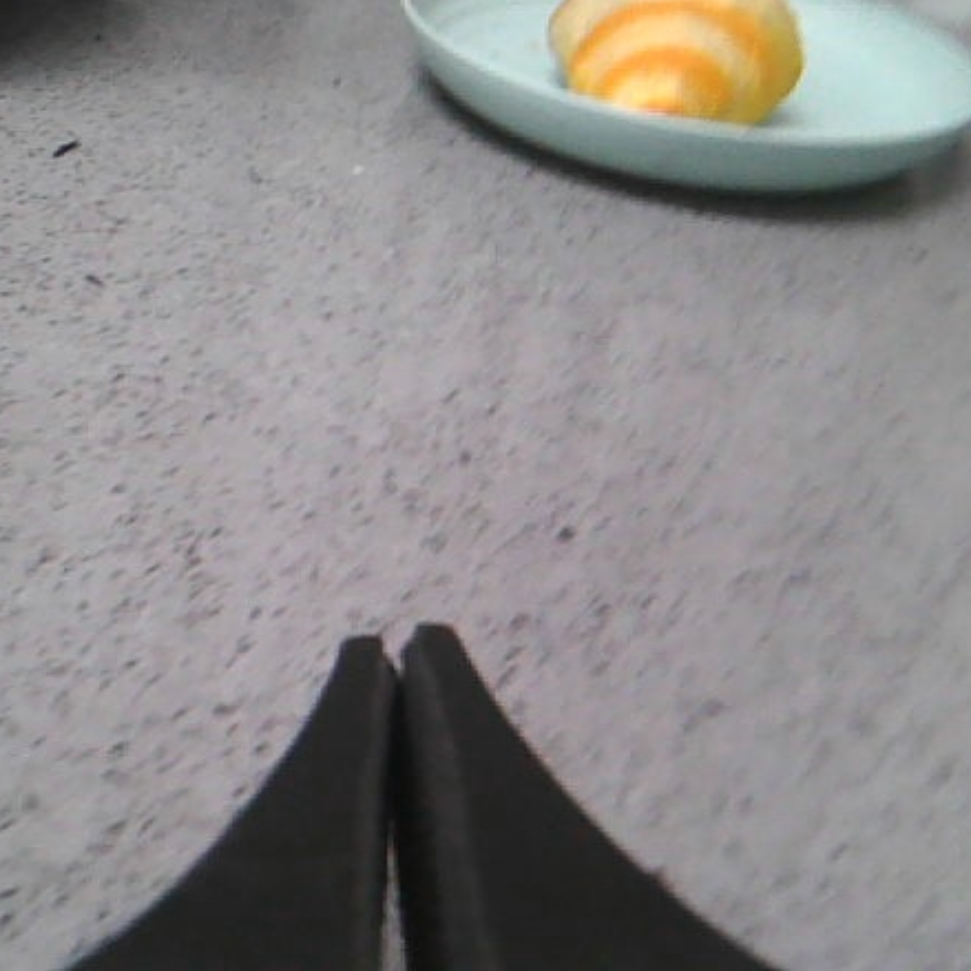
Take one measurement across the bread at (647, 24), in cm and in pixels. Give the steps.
Actual size ~ 8.1 cm
Edge pixels: (555, 13), (798, 43)
Apparent size = sqrt((798 - 555)**2 + (43 - 13)**2) = 245 px
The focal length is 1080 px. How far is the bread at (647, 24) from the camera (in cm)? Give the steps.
Depth = focal length * actual size / apparent size = 1080 * 8.1 / 245 = 35.7 cm
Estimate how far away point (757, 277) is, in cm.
30.0
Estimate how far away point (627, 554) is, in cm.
20.4
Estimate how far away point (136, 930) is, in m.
0.066
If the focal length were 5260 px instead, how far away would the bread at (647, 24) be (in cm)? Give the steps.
Depth = focal length * actual size / apparent size = 5260 * 8.1 / 245 = 173.9 cm
